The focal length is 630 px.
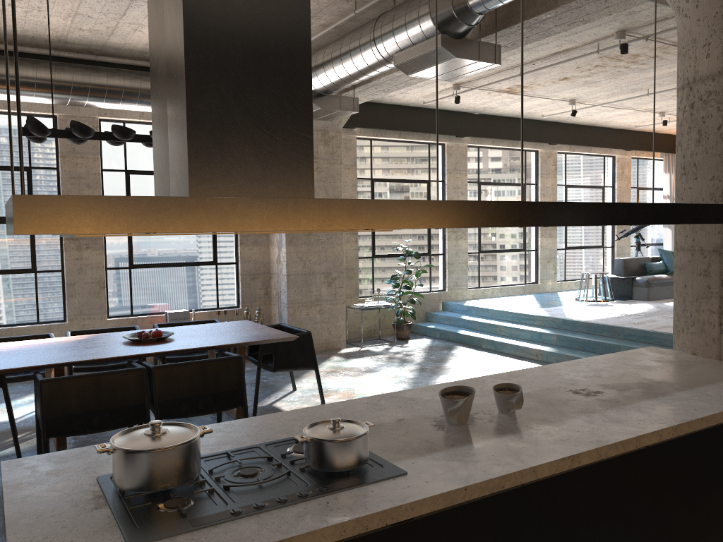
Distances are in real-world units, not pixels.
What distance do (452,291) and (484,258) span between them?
3.14 feet

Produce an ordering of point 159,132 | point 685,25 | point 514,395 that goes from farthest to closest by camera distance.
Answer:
point 685,25 > point 514,395 > point 159,132

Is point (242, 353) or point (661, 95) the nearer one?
point (242, 353)

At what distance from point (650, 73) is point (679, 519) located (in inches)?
282

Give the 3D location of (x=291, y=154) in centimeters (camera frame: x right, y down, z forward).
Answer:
(-20, -34, 183)

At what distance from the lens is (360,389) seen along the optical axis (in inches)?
264

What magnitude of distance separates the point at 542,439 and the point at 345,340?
6.98 m

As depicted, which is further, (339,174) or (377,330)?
(377,330)

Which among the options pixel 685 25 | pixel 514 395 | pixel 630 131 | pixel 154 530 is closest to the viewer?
pixel 154 530

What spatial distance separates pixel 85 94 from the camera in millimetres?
7062

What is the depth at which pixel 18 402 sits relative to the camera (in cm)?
640

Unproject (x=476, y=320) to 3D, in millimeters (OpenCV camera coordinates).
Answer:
(1748, 754, 9483)

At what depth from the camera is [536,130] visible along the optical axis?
11406 mm

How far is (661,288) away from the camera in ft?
34.2

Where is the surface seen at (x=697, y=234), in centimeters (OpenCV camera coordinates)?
(190, -21, 353)

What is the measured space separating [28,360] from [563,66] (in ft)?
21.7

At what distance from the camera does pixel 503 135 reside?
36.1 ft

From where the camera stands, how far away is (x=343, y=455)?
1894 millimetres

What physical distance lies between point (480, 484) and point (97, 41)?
6.70 m

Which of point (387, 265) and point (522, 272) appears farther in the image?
point (522, 272)

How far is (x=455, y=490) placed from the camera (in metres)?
1.80

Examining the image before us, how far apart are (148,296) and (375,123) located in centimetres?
422

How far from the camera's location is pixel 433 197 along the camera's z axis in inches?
418
